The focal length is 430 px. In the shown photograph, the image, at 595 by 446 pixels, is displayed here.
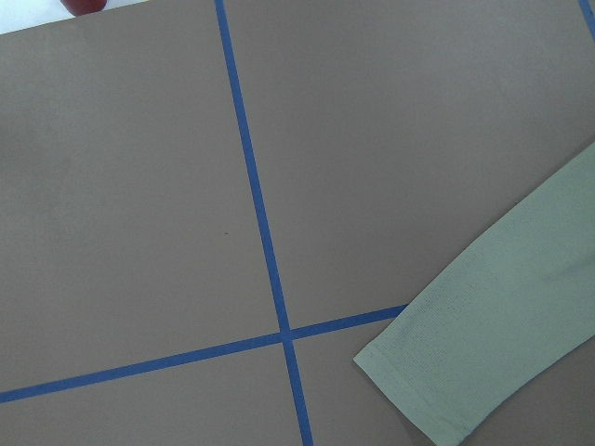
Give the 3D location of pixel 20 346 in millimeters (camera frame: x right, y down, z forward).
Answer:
(-278, 121, 432)

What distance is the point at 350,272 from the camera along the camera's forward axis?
0.43 meters

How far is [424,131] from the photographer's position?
0.46 m

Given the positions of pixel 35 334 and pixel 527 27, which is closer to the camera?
pixel 35 334

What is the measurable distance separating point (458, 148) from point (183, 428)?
1.292 ft

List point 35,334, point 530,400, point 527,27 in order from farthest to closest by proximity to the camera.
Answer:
point 527,27 > point 35,334 > point 530,400

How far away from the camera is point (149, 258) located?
44.4 cm

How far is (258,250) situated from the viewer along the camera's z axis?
1.450 feet

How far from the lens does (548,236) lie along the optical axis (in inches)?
17.06

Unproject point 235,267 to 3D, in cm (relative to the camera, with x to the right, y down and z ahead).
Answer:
(-6.3, 4.2, 44.0)

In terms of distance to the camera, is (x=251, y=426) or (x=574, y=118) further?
(x=574, y=118)

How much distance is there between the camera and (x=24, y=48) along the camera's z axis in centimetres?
49.3

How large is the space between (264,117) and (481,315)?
301 millimetres

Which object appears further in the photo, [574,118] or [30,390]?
[574,118]

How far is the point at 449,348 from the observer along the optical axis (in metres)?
0.42

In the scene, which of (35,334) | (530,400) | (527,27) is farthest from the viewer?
(527,27)

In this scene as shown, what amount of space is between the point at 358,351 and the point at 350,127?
0.23 m

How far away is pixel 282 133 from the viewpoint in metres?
0.46

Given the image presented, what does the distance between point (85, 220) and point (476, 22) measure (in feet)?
1.56

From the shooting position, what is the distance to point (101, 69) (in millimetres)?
485

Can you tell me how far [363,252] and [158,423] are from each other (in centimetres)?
26.0

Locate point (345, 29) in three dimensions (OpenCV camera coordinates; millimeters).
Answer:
(53, -220, 484)

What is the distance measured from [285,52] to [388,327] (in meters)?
0.32
